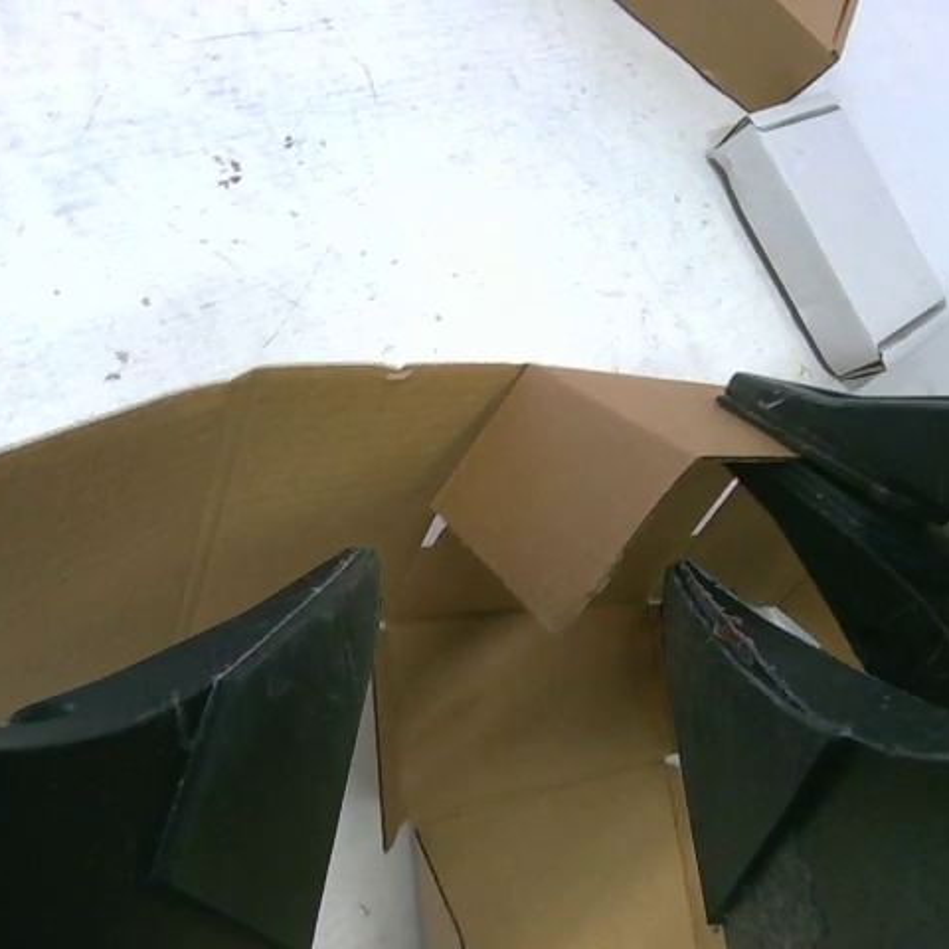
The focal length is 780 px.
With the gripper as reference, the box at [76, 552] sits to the left.
